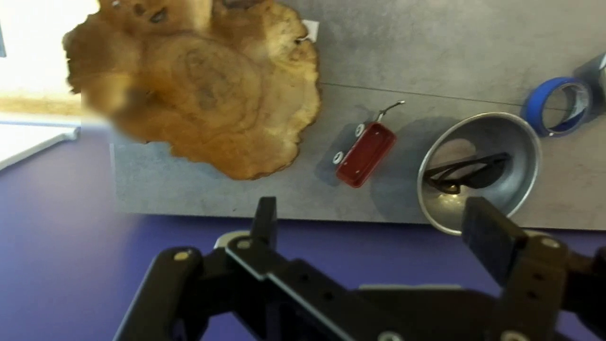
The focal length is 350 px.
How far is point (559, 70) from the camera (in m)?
0.554
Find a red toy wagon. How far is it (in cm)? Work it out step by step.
Position in the image: (366, 157)
Edge pixels: (356, 128), (388, 152)
Size in pixels = sqrt((388 - 356)^2 + (152 - 128)^2) = 40 px
True size: about 6.2 cm
Distance = focal length * true size / size in pixels = 350 * 6.2 / 40 = 54.2 cm
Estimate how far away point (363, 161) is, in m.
0.531
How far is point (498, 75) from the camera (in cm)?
54.4
